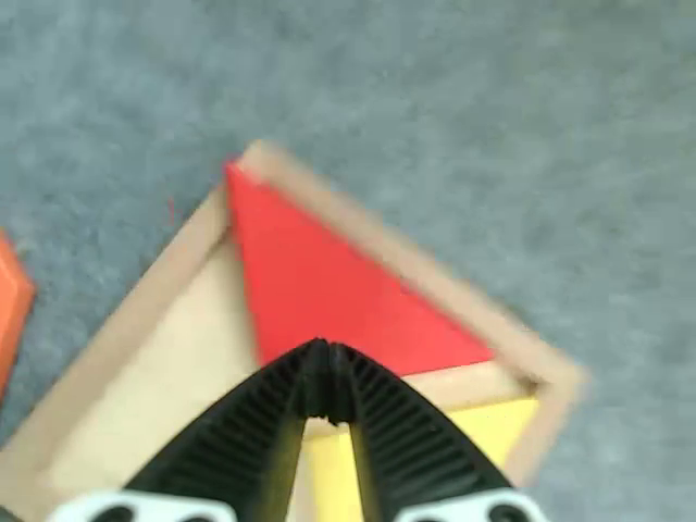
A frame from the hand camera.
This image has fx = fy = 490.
Can you tell how much farther the camera is from the spot at pixel column 502, row 164 than from the spot at pixel column 310, row 305?

2.1 cm.

